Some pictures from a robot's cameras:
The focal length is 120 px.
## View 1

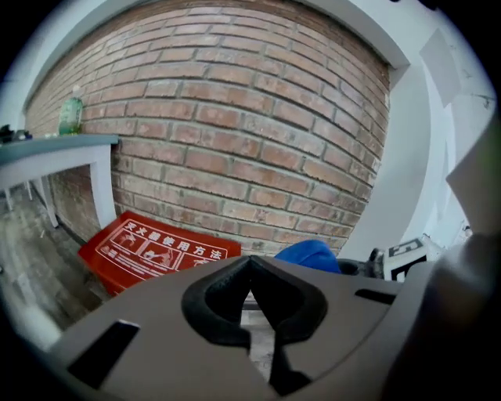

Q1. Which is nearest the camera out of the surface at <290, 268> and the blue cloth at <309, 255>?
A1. The surface at <290, 268>

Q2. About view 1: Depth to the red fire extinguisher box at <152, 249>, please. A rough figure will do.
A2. 20 cm

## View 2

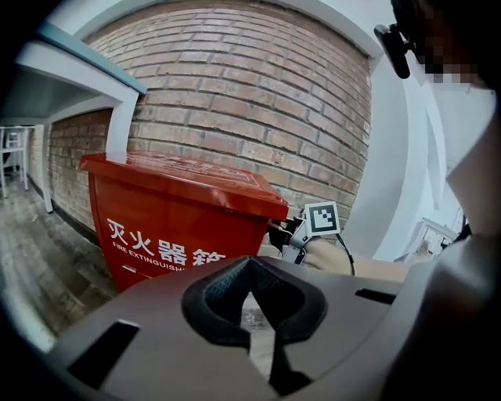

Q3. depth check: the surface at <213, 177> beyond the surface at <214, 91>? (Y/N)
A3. N

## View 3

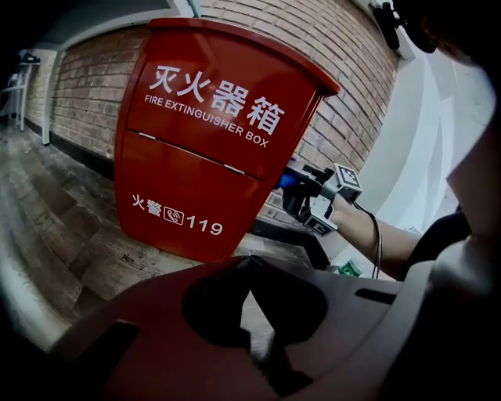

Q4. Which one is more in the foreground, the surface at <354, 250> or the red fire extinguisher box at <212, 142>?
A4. The red fire extinguisher box at <212, 142>

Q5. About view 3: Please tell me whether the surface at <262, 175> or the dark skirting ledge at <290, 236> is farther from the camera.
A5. The dark skirting ledge at <290, 236>

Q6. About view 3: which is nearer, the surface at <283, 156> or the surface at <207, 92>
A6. The surface at <207, 92>

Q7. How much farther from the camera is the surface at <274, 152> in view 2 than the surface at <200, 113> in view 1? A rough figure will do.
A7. 11 cm

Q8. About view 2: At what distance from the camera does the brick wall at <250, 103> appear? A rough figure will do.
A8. 31 cm

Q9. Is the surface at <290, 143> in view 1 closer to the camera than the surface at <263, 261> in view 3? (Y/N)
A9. N

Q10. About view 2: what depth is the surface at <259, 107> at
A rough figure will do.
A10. 31 cm

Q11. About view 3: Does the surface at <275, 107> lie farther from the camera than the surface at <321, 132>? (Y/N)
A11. N

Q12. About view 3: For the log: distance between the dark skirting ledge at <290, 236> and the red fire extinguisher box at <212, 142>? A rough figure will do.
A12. 58 cm

